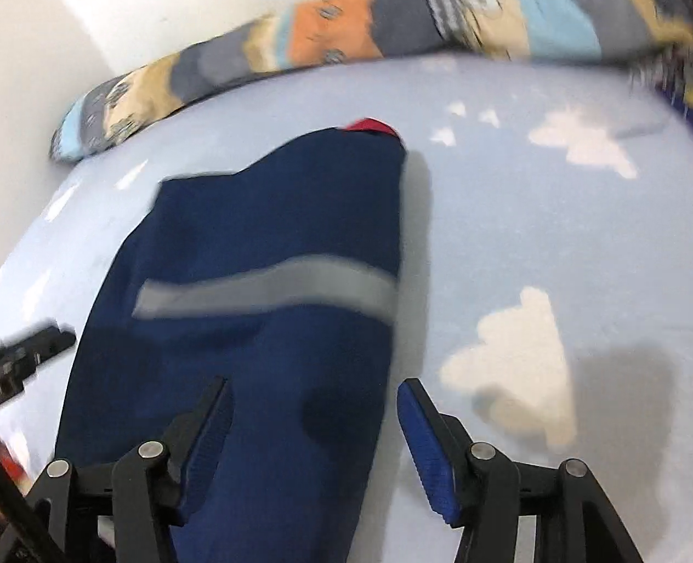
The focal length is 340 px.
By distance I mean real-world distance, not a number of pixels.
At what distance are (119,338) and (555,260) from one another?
32.4cm

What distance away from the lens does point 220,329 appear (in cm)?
19.0

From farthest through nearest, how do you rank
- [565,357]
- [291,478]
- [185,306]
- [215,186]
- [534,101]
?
1. [534,101]
2. [215,186]
3. [185,306]
4. [565,357]
5. [291,478]

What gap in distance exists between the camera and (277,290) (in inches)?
7.34

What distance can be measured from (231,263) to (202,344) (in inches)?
2.23

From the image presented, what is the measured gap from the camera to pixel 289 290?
7.23 inches

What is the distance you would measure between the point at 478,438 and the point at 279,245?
0.528 feet

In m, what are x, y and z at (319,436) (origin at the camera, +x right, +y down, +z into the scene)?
(-0.012, 0.072, 0.145)

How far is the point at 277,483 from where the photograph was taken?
0.13 m

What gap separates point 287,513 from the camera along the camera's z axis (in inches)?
4.80

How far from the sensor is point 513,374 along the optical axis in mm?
169

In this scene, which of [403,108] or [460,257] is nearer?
[460,257]

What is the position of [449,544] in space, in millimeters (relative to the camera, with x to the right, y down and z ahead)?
(57, 132, 128)

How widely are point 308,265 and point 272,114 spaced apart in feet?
1.28

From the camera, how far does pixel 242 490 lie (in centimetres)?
12.9

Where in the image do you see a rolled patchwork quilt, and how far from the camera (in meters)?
[375, 22], 0.462 meters

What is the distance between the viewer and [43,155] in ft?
2.35
